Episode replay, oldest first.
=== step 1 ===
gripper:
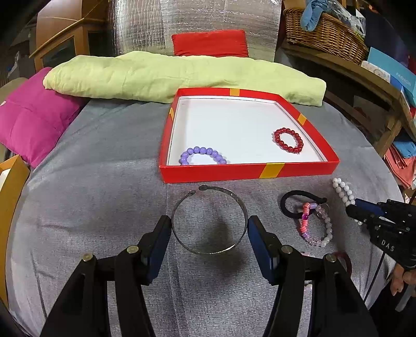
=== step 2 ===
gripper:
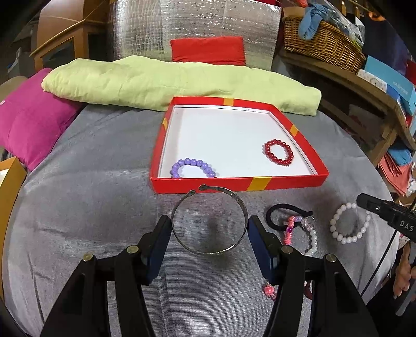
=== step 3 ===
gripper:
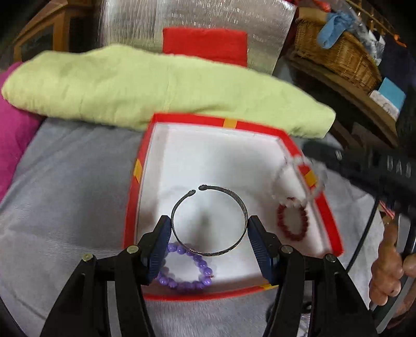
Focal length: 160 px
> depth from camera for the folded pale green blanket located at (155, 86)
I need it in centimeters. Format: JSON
{"value_cm": 22.8}
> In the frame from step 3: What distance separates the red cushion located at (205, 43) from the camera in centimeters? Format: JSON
{"value_cm": 53.5}
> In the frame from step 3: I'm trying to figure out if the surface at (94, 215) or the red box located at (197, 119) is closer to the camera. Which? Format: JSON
{"value": "surface at (94, 215)"}
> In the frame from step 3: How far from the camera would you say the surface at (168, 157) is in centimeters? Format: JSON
{"value_cm": 22.7}
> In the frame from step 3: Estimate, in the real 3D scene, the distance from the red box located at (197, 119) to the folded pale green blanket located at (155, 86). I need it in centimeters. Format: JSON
{"value_cm": 9.7}
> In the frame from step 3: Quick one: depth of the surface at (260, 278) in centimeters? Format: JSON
{"value_cm": 14.3}
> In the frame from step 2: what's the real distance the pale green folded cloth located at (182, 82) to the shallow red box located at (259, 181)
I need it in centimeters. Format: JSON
{"value_cm": 30.8}
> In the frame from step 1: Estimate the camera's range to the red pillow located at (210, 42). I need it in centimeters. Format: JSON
{"value_cm": 62.2}
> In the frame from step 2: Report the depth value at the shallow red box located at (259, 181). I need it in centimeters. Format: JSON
{"value_cm": 19.4}
